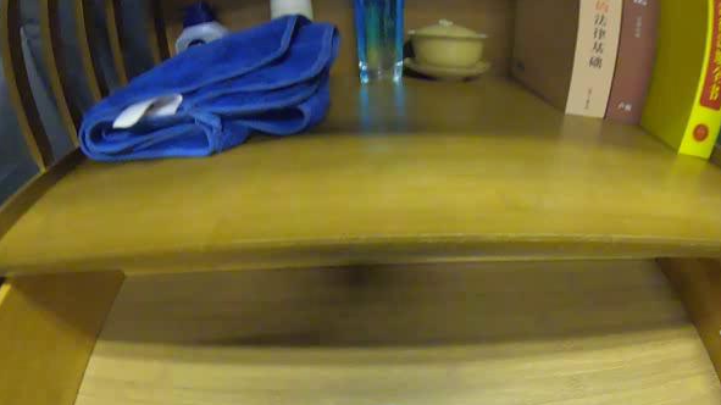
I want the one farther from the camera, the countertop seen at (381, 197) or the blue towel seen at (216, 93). The blue towel
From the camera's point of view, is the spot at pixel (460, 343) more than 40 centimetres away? No
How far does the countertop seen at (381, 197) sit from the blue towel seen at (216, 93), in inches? 5.7 inches
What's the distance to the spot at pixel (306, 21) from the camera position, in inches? 12.1 inches
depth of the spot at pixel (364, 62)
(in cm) 42.0 centimetres
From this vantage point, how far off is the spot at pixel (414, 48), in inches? 16.0 inches
